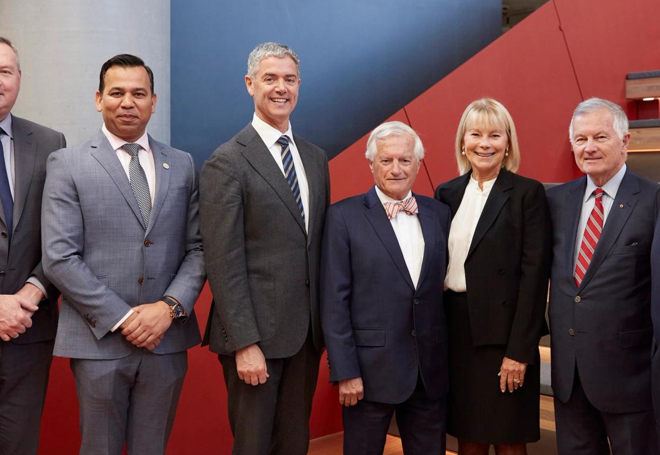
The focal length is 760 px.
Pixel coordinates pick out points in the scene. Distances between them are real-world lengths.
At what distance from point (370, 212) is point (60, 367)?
1.44m

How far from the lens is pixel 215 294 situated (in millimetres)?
2305

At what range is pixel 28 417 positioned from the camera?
2367mm

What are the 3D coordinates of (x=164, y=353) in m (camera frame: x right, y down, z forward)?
(-0.50, 0.38, 2.30)

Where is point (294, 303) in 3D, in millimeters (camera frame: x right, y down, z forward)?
(-109, 236, 2364)

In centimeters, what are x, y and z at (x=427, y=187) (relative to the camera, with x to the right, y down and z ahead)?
(55, -22, 423)

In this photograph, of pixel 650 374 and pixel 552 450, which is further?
pixel 552 450

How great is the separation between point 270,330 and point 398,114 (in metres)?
2.14

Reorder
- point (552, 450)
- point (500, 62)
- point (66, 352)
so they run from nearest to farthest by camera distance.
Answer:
point (66, 352) → point (552, 450) → point (500, 62)

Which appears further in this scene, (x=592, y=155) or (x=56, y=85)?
(x=56, y=85)

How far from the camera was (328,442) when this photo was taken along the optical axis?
3867 millimetres

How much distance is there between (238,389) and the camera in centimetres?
238

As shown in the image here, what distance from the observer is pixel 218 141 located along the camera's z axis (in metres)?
4.63

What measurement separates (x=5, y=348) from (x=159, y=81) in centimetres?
201

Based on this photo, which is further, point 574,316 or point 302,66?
point 302,66

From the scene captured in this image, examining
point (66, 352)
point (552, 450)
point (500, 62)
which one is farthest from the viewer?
point (500, 62)

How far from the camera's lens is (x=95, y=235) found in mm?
2239

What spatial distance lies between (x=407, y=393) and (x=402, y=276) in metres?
0.36

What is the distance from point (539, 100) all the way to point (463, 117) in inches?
91.4

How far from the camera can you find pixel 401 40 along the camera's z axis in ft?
17.7

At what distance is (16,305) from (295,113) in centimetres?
290

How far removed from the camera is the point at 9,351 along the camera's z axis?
2314 mm

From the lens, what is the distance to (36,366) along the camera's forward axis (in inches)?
93.6
